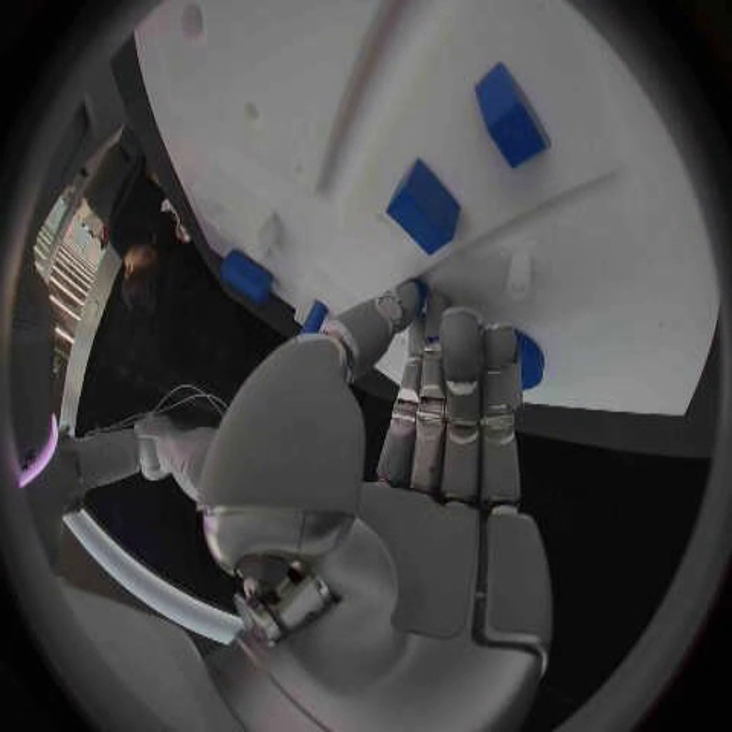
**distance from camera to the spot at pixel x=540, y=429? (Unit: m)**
0.211 meters.

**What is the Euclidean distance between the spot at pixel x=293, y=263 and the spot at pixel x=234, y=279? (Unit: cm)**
9.0 centimeters.

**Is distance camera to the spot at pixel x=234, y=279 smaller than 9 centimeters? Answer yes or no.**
No.

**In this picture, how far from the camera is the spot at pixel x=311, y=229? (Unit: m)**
0.127 meters.

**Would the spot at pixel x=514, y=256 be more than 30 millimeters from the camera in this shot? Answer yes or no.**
Yes.

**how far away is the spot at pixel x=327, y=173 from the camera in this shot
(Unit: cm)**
8.0 centimeters.

